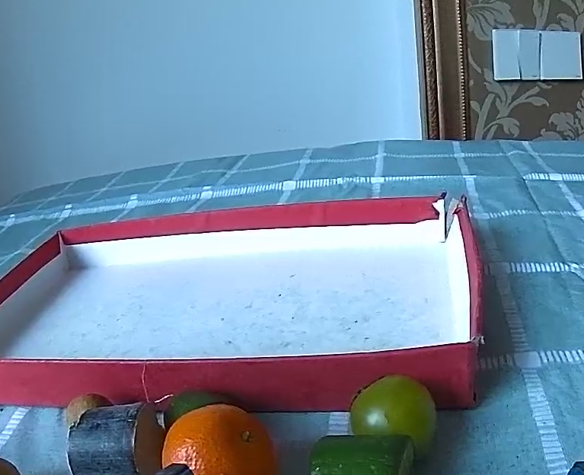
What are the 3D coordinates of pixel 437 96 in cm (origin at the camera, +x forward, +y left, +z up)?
(89.7, -22.9, 23.6)

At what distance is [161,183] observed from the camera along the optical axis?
0.698 meters

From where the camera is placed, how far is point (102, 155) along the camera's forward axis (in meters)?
0.968

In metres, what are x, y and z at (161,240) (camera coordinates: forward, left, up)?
(0.439, 0.102, 0.000)

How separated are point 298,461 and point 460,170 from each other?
428mm

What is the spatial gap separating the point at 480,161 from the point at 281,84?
450mm

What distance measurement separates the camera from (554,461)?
195 millimetres

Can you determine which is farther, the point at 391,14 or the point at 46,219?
the point at 391,14

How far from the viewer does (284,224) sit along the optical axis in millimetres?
419

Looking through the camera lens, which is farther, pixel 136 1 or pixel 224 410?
pixel 136 1

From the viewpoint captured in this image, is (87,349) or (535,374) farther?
(87,349)

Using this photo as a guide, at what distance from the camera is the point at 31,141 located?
0.946 m

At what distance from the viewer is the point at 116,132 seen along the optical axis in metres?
0.956

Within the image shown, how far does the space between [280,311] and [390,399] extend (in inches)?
5.53

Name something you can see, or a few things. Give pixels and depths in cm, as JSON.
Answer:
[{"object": "orange", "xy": [221, 462], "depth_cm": 18.4}, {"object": "red tray", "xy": [205, 378], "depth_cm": 24.7}]

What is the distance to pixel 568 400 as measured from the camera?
8.95 inches

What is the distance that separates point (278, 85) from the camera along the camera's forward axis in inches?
37.58

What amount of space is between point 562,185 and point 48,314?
46.2 cm
